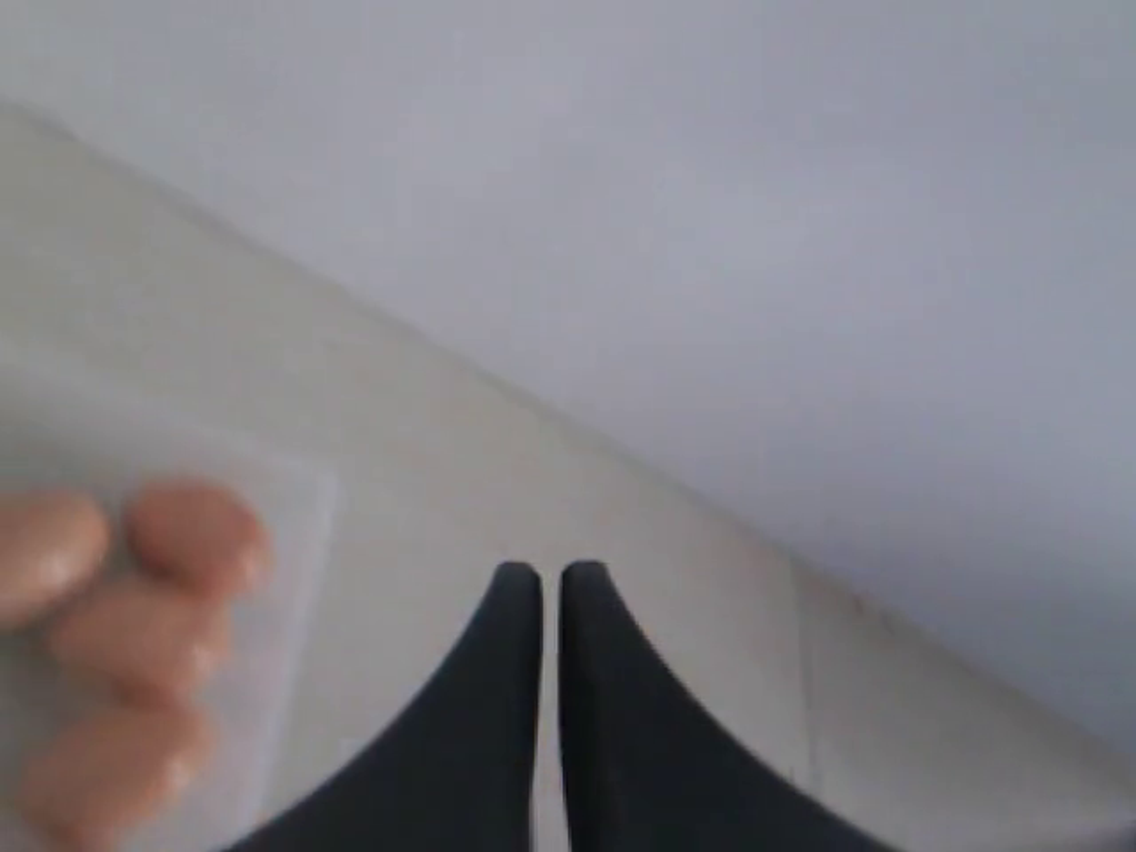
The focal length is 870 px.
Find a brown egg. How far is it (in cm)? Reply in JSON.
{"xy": [54, 531], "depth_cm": 28.7}
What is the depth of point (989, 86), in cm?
39.3
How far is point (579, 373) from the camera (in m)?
0.55
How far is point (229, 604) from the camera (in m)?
0.34
